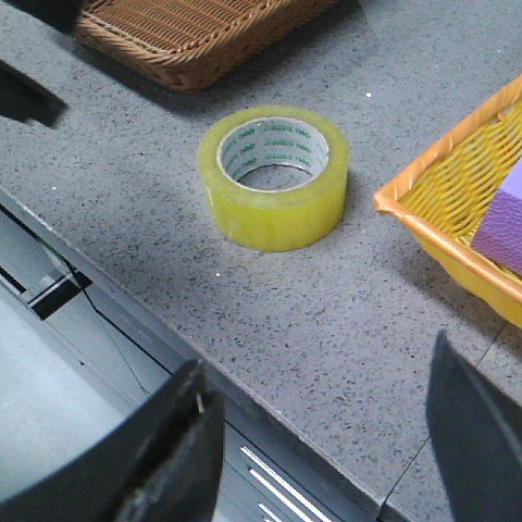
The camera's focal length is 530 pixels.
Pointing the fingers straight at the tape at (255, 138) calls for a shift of 2.0 inches to the left and 0.1 inches up.
